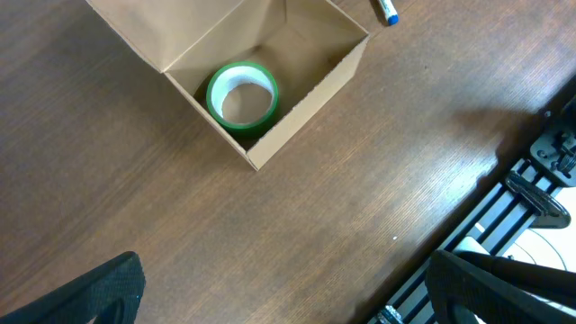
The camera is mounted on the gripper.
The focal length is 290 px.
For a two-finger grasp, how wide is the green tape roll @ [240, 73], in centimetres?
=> 8.9 centimetres
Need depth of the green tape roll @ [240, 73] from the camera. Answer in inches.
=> 15.1 inches
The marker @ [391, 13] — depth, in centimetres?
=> 41.7 centimetres
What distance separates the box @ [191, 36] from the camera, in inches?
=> 12.9 inches
